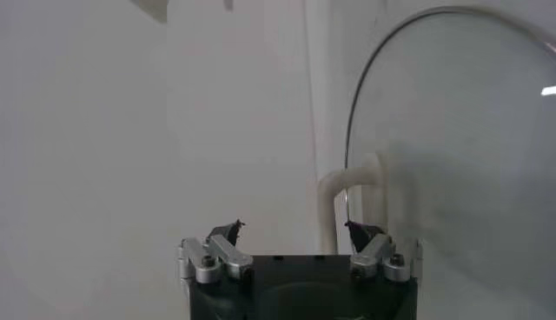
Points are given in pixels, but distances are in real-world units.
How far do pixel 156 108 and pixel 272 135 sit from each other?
0.645ft

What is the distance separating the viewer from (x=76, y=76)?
16.45 inches

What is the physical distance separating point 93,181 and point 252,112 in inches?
10.74

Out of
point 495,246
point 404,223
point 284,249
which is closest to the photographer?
point 495,246

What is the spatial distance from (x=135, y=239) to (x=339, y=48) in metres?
0.420

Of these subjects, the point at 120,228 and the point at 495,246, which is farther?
the point at 120,228

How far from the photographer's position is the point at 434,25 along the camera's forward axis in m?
0.173

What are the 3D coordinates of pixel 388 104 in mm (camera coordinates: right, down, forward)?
(91, -47, 238)

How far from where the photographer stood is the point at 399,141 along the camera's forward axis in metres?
0.227

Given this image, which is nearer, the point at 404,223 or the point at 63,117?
the point at 404,223

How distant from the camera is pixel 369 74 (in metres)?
0.268

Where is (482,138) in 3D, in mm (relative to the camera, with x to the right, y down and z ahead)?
(104, -12, 145)

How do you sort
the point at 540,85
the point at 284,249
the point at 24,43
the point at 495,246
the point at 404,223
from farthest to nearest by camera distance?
1. the point at 284,249
2. the point at 24,43
3. the point at 404,223
4. the point at 495,246
5. the point at 540,85

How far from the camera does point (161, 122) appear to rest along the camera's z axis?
45.5 centimetres

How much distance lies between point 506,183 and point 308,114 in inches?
16.10

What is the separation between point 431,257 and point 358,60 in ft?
0.651

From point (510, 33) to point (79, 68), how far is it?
500mm

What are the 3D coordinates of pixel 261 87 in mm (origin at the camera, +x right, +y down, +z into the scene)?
(-32, -128, 498)

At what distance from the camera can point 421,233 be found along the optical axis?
0.681 ft

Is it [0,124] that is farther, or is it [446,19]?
[0,124]

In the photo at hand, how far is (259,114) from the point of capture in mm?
502

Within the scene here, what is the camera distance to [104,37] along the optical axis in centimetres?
42.2

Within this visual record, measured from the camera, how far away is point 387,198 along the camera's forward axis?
10.52 inches
